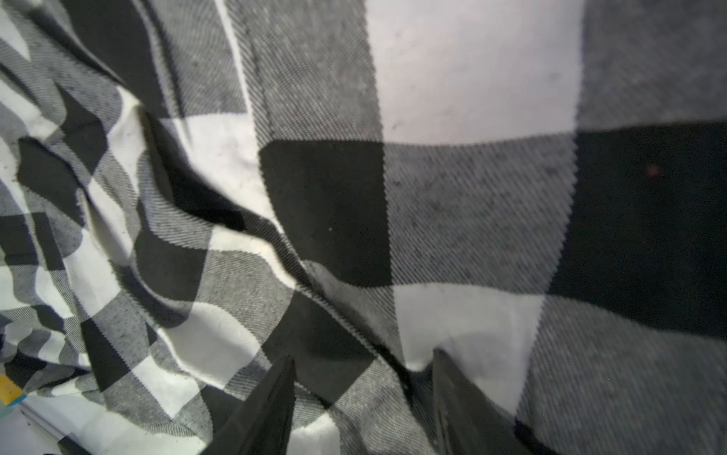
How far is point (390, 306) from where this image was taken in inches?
3.89

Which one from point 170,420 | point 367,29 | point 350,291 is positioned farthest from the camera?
point 170,420

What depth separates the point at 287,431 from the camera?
8.8cm

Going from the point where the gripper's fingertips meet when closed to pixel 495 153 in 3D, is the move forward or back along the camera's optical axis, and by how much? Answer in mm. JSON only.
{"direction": "back", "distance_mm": 29}

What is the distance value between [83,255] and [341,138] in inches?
7.25

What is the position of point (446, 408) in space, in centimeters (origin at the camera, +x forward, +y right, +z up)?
(7.8, 2.6, -5.3)

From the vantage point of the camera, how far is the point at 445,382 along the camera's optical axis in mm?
78

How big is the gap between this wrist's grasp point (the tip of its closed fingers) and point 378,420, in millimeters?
41

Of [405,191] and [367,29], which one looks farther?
[405,191]

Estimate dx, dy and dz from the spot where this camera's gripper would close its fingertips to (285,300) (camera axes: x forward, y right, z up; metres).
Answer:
(0.021, -0.032, 0.017)

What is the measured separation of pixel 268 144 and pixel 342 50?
38 mm

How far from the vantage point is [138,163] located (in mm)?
107

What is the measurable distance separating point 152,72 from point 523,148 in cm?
11.8

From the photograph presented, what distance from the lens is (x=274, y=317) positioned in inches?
4.72

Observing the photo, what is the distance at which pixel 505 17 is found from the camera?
0.05m

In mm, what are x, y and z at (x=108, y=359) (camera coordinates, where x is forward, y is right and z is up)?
(178, -176, -91)

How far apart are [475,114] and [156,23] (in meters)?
0.10

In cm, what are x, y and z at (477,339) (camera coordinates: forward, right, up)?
(8.5, 3.9, -3.7)

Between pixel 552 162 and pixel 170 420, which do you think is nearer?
pixel 552 162

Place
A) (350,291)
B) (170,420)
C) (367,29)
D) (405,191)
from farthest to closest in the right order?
(170,420) > (350,291) > (405,191) > (367,29)

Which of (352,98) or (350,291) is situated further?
(350,291)

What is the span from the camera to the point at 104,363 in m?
0.18

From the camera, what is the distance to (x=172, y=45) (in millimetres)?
80

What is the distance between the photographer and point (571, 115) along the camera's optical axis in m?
0.06

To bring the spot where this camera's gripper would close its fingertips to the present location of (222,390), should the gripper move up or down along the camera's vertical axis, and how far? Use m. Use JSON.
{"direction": "down", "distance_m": 0.039}

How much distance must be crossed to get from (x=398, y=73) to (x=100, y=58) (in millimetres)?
115

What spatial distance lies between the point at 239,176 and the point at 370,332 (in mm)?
79
